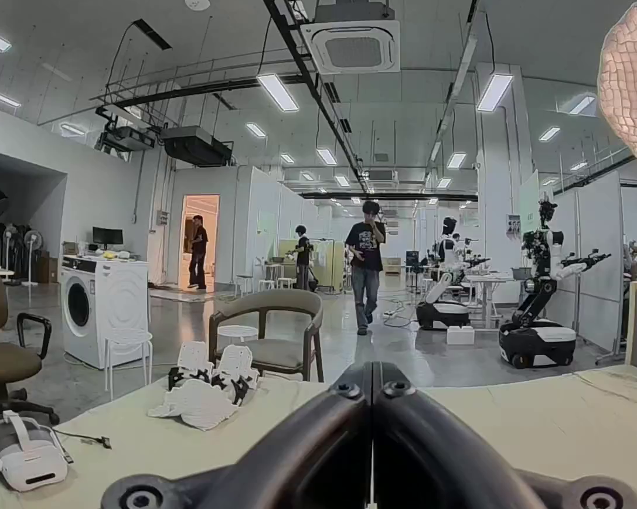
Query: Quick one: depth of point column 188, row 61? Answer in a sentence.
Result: The depth is 636 cm.
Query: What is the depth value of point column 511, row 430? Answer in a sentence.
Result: Its depth is about 77 cm.
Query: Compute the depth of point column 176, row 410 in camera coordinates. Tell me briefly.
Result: 89 cm from the camera.
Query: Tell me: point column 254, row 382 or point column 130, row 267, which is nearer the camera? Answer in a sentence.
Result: It's point column 254, row 382.
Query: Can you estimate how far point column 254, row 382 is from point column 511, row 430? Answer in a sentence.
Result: I'd say 93 cm.
